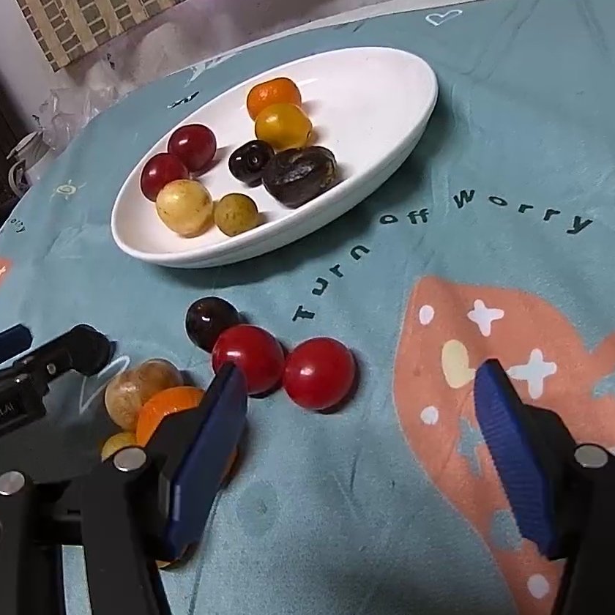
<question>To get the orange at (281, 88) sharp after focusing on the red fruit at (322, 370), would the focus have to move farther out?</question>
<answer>yes</answer>
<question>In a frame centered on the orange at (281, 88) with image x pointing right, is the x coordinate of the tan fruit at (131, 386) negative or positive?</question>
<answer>negative</answer>
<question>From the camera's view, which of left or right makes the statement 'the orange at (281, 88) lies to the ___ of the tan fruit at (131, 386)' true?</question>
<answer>right</answer>
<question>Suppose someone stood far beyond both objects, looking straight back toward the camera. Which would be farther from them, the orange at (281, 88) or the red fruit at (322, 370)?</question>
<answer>the red fruit</answer>
